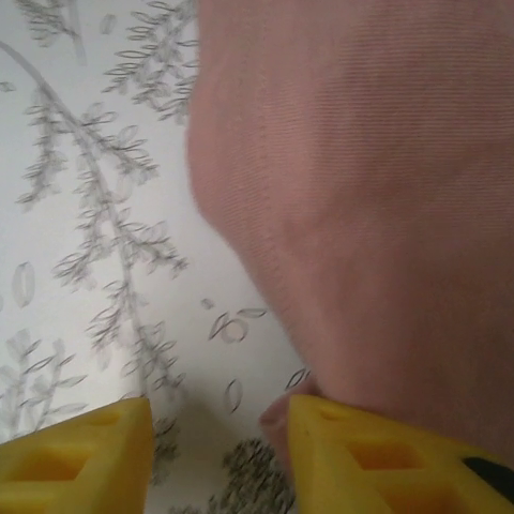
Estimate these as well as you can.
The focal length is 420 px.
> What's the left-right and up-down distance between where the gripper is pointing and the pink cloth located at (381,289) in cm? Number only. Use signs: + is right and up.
(3.4, 2.9)
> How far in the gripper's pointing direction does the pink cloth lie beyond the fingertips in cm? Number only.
0.6
